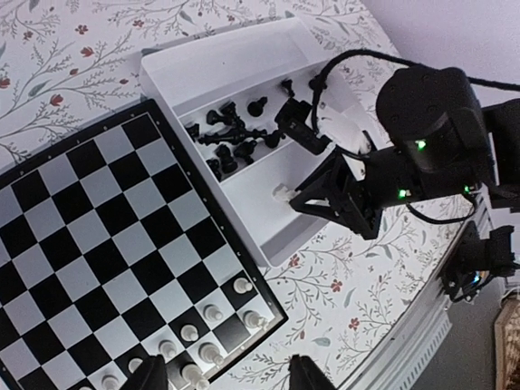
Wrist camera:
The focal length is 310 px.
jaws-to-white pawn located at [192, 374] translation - 1.3 in to the left, 6.4 in down, 4.3 in forward
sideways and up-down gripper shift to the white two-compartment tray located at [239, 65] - 0.5 in to the right, 4.0 in up
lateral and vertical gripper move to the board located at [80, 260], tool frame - 5.3 in to the left, 2.5 in down
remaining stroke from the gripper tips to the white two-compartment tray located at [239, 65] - 14.2 in
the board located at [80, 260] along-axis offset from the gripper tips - 5.9 in
